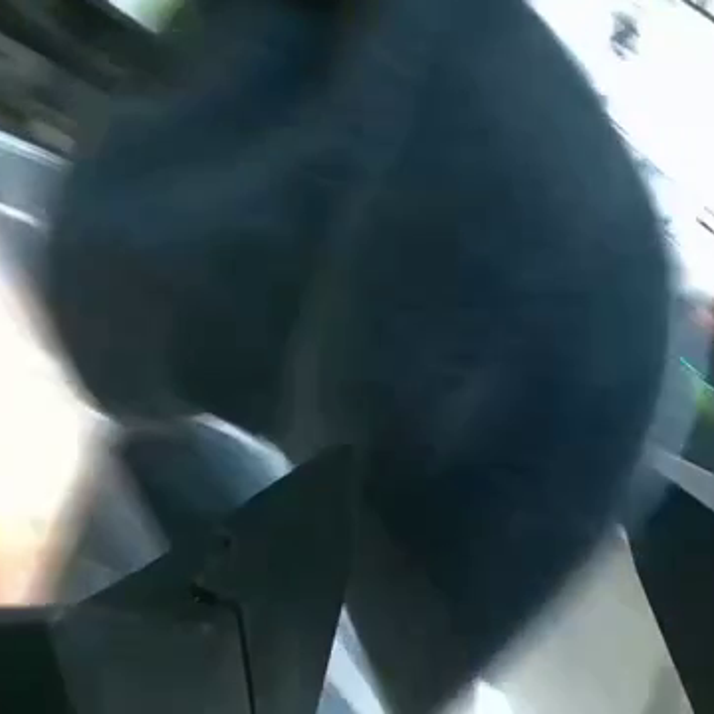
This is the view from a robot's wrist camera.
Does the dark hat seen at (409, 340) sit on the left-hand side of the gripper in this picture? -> Yes
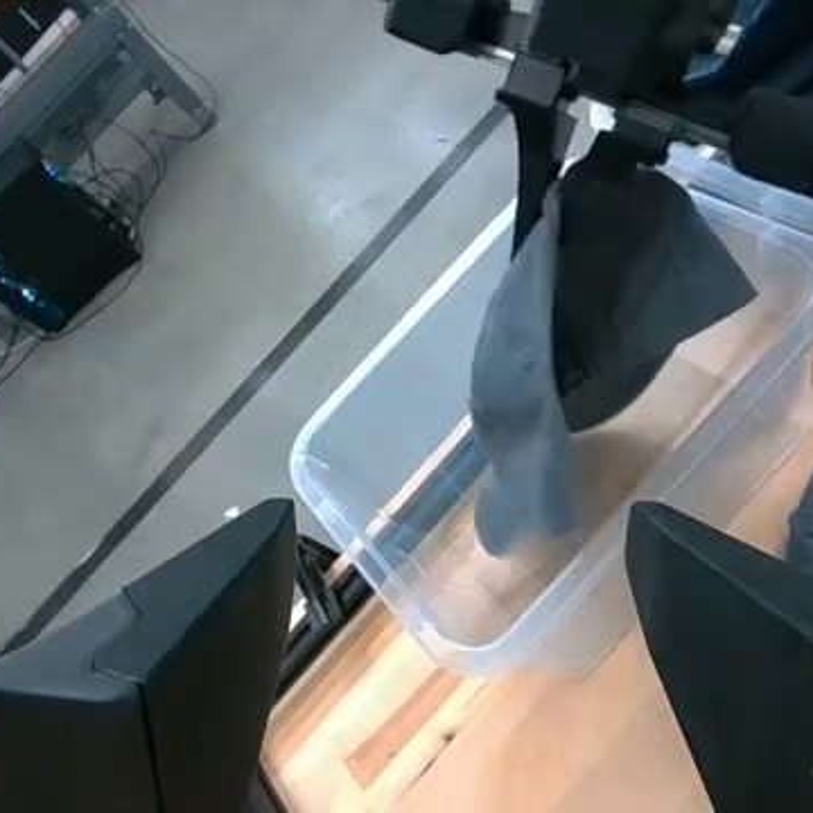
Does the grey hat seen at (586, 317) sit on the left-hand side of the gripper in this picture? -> No
